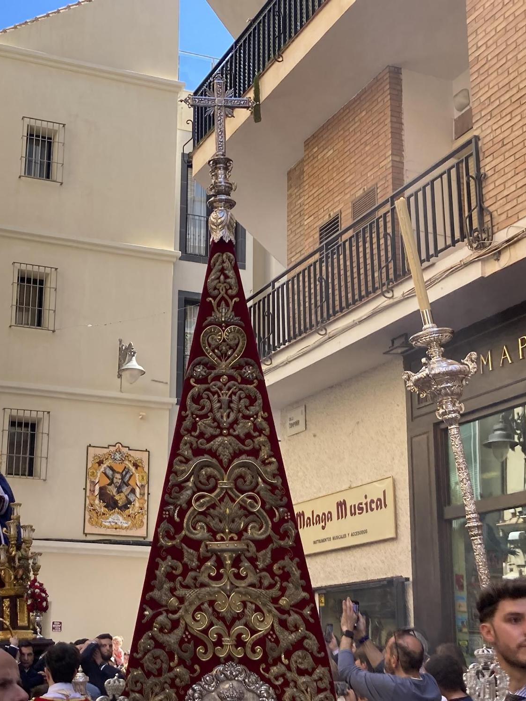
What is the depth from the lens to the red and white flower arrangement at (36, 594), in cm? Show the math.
Edge pixels: (35, 576), (38, 613)
Actual size across the line of sight ≈ 27.2 cm
Size in pixels = √((38 − 35)² + (613 − 576)²) = 37 px
Focal length ≈ 990 px
Distance from the camera = focal length × actual size / size in pixels = 990 × 27.2 / 37 = 727.8 cm
